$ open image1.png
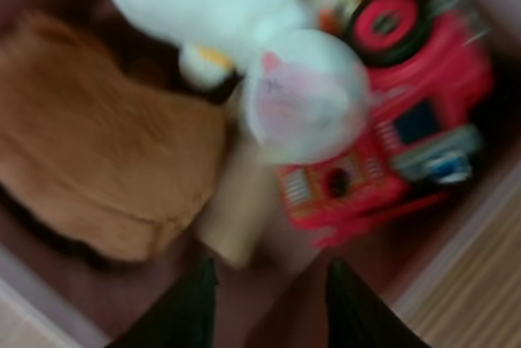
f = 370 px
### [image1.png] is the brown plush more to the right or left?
left

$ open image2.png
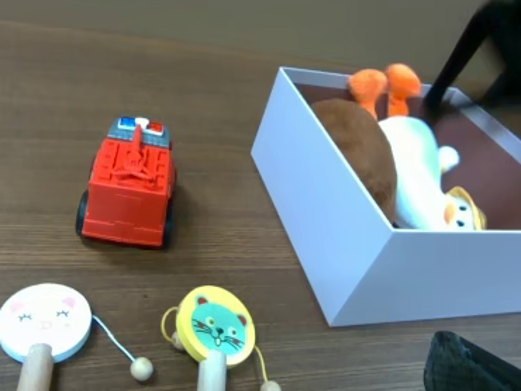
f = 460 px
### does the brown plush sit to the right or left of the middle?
right

